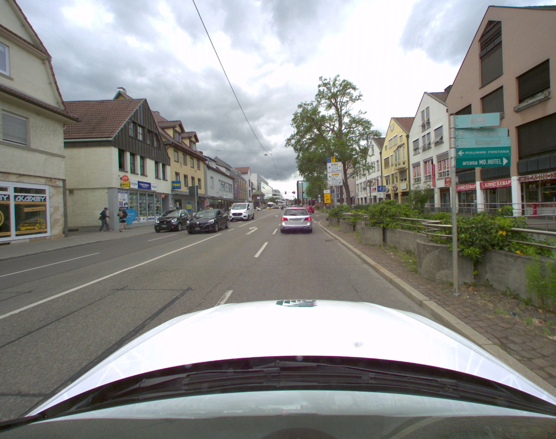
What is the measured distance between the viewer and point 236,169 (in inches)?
2992

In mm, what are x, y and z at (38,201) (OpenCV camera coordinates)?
(-12622, -963, 13789)

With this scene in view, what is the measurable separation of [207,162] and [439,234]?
40619 millimetres

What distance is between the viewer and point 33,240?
13.5 metres

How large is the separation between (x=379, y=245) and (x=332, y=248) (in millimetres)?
1571

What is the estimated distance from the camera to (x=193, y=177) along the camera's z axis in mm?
34096

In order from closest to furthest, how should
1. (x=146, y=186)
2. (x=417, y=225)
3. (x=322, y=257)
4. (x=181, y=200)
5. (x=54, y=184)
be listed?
(x=322, y=257), (x=417, y=225), (x=54, y=184), (x=146, y=186), (x=181, y=200)

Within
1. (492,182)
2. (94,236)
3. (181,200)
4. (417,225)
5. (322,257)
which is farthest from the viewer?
(181,200)

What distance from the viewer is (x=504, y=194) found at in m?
22.5

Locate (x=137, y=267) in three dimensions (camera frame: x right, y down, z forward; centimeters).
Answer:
(-350, 117, 647)

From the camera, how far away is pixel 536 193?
776 inches

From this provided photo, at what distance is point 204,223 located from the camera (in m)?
15.0

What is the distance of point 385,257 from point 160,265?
592 centimetres

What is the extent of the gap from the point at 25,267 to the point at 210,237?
20.2 feet

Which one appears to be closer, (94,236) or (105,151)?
(94,236)

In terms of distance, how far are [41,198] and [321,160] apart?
77.6 ft

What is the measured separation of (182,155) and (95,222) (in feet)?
47.5

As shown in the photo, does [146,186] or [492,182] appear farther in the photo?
[146,186]

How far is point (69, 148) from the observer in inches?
749

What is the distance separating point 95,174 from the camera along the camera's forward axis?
62.6 ft

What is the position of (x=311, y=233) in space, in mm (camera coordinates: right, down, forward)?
(1924, 750, 13456)

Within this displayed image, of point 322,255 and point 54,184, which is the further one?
point 54,184

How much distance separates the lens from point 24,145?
1326 cm
